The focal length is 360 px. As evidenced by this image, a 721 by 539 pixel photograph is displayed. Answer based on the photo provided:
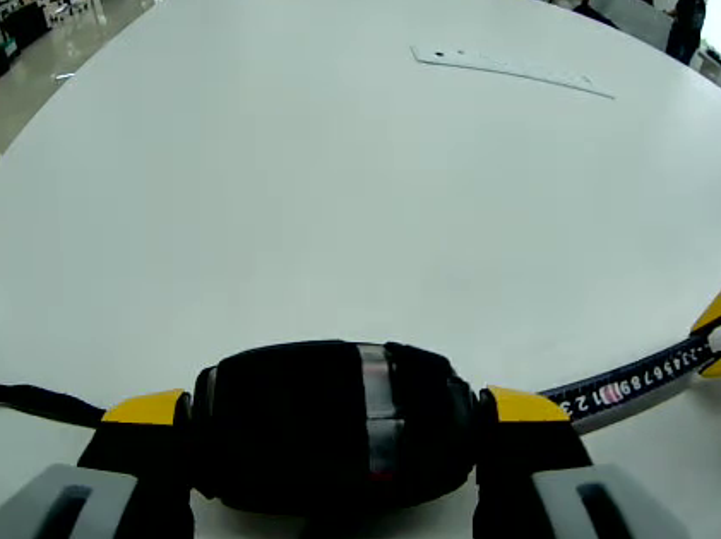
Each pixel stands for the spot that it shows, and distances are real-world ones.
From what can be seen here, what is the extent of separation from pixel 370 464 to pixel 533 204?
8.37 inches

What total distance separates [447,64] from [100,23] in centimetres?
403.4

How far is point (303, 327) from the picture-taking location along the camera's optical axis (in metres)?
0.170

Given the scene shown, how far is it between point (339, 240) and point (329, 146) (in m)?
0.085

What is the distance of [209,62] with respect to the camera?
1.041 ft

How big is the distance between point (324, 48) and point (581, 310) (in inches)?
13.99

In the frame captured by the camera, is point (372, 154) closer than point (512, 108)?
Yes

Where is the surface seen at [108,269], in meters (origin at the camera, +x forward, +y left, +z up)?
(0.175, 0.147, -0.004)

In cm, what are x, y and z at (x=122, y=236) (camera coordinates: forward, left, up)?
(18.8, 14.7, 1.7)

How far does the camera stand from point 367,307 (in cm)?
17.9

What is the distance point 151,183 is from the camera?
213 mm

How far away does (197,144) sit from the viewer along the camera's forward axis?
238 mm

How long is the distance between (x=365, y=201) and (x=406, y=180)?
3.5 cm

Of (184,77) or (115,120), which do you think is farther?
(184,77)

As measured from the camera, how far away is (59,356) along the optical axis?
14.1 centimetres

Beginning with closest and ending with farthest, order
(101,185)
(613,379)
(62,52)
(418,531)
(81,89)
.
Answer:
(418,531), (613,379), (101,185), (81,89), (62,52)

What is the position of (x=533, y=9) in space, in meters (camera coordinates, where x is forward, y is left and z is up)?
(0.618, -0.423, 0.601)

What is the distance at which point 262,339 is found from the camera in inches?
6.50

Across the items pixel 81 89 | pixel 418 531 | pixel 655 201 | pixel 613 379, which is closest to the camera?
pixel 418 531

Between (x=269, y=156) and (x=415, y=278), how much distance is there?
0.131 meters

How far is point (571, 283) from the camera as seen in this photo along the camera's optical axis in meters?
0.196

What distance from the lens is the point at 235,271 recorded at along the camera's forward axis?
184 mm

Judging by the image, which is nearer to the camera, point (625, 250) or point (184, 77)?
point (625, 250)
